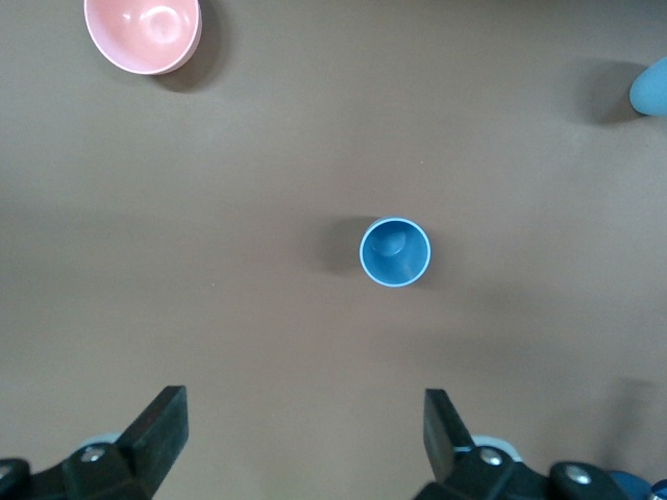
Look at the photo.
From the camera's viewpoint, is the spot at pixel column 364, row 199 closer in than the spot at pixel column 137, row 414?
A. No
B. Yes
B
Based on this photo, what's the distance between the spot at pixel column 392, row 419 and the spot at pixel column 364, row 199?
A. 162 millimeters
B. 335 millimeters
C. 691 millimeters
B
Can you tell how far the spot at pixel column 82, row 139 is from the camera?
A. 358 millimeters
B. 549 millimeters
B
How much distance separates the camera from the spot at pixel column 350, row 410?
A. 1016 millimeters
B. 610 millimeters
C. 1692 millimeters
D. 2818 millimeters
B
At what distance from the camera does the spot at pixel column 25, row 297 appear?
A. 380 millimeters
B. 1491 millimeters
C. 599 millimeters
D. 945 millimeters
C
Would you say the spot at pixel column 392, row 419 lies more than 800 millimeters from where the camera is?
A. Yes
B. No
B
